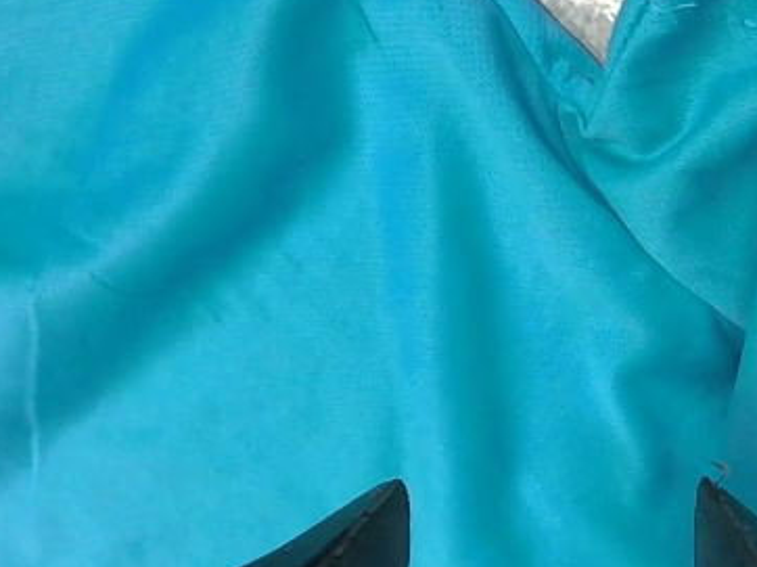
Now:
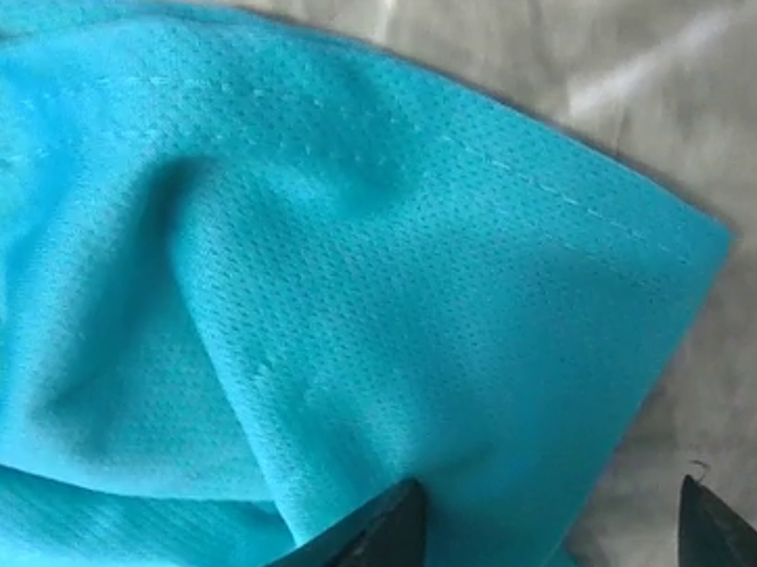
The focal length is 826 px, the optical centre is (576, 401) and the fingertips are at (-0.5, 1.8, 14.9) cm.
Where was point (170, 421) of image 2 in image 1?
[721, 230]
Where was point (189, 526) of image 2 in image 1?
[673, 309]
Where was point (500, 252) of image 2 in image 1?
out of view
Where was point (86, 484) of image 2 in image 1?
[647, 245]
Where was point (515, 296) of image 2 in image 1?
out of view
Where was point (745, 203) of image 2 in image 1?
out of view
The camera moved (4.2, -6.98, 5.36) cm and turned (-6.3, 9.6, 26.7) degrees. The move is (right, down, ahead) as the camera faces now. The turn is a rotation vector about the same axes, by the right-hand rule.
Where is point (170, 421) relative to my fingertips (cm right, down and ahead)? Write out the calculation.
In image 1: (721, 230)
Lens distortion: small
Without the rotation = (721, 230) rotated by (6.3, -9.6, -26.7) degrees = (473, 121)
Disparity in x = 473 - 170 = 303 px
Pixels from centre = 473 - 576 = -103 px
Depth = (focal length × move right - pixels from centre × move ahead) / disparity = (826 × 4.2 - (-103) × 5.36) / 303 = (3469.2 - (-552.08)) / 303 = 4021.28 / 303 = 13.3 cm
Right of the camera = (x - centre x) × depth / focal length = (170 - 576) × 13.3 / 826 = -6.5 cm
Down from the camera = (y - centre y) × depth / focal length = (421 - 401) × 13.3 / 826 = 0.3 cm
Offset = (right, down, depth) - fingertips = (-6.5, 0.3, 13.3) - (-0.5, 1.8, 14.9) = (-6.0, -1.5, -1.6) cm
Is that point where the fingertips would close? no
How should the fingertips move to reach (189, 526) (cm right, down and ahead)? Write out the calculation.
In image 1: (673, 309)
Lens distortion: small
Without the rotation = (673, 309) rotated by (6.3, -9.6, -26.7) degrees = (466, 216)
Disparity in y = 216 - 526 = -310 px
Pixels from centre = 216 - 401 = -185 px
Depth = (focal length × move down - pixels from centre × move ahead) / disparity = (826 × (-6.98) - (-185) × 5.36) / (-310) = (-5765.48 - (-991.6)) / (-310) = -4773.88 / (-310) = 15.4 cm
Right of the camera = (x - centre x) × depth / focal length = (189 - 576) × 15.4 / 826 = -7.2 cm
Down from the camera = (y - centre y) × depth / focal length = (526 - 401) × 15.4 / 826 = 2.3 cm
Offset = (right, down, depth) - fingertips = (-7.2, 2.3, 15.4) - (-0.5, 1.8, 14.9) = (-6.7, 0.5, 0.5) cm
Is that point where the fingertips would close? no
